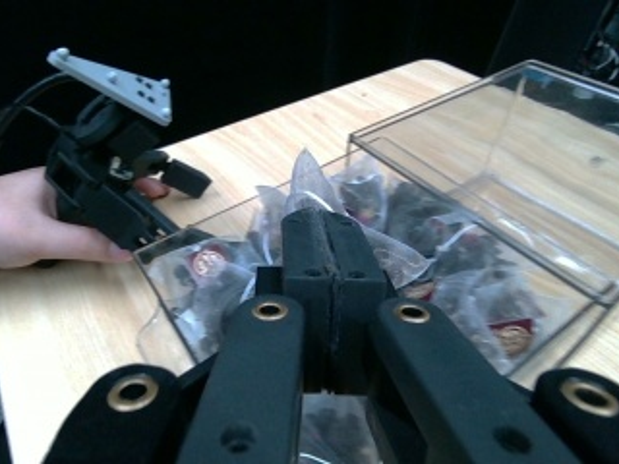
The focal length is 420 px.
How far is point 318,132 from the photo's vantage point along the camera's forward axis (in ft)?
1.521

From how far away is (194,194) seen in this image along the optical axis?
37.1 centimetres

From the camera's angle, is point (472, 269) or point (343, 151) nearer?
point (472, 269)

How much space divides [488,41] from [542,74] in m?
1.180

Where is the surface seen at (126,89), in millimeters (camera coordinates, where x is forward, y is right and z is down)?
(242, -109, -85)

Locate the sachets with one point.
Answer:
(395, 240)

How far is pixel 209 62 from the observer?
1.081 m

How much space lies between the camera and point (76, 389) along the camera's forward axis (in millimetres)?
247

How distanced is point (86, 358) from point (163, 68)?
91.5 centimetres

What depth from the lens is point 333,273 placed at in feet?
0.285

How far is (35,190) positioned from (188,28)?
0.861 meters

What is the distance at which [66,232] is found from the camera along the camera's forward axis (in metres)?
0.269

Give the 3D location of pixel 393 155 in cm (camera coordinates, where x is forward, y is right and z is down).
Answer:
(24.6, 4.8, -4.4)

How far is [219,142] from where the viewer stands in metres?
0.444

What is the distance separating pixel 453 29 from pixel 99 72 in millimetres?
1453

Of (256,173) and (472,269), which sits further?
(256,173)

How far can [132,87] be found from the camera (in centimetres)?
24.9

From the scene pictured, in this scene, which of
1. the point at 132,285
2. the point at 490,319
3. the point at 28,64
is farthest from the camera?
the point at 28,64
